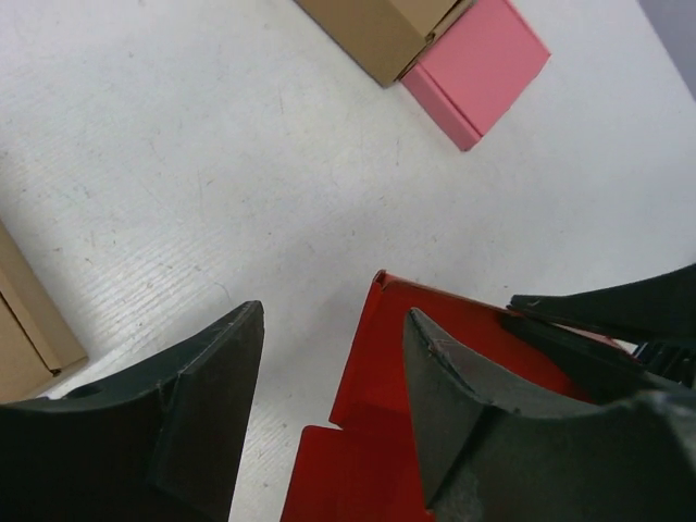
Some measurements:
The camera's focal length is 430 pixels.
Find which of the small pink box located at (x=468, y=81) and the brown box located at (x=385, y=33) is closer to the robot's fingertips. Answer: The brown box.
